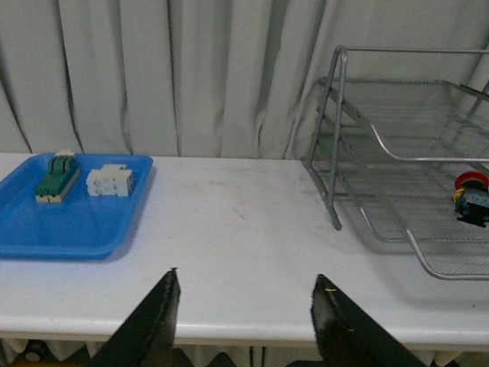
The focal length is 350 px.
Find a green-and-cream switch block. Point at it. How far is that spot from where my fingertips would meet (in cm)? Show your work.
Where the fingertips would meet: at (239, 272), depth ≈ 10.2 cm
Green-and-cream switch block: at (57, 174), depth ≈ 66.6 cm
Ahead = object depth - fingertip depth = 66.6 - 10.2 = 56.4 cm
Right of the fingertips ≈ -29.5 cm
Down from the fingertips ≈ -6.6 cm
Total distance = √(ahead² + right² + down²) = √(56.4² + (-29.5)² + (-6.6)²) = 64.0 cm
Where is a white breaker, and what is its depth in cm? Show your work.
Location: (109, 181)
Opposite edges: (86, 180), (132, 180)
Size in pixels = 132 - 86 = 46 px
True size ≈ 8.2 cm
Depth = focal length × true size / size in pixels = 350 × 8.2 / 46 = 62.4 cm
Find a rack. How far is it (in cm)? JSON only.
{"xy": [335, 140], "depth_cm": 58.5}
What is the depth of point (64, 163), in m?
0.682
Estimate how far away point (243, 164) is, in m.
0.793
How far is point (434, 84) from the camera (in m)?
0.648
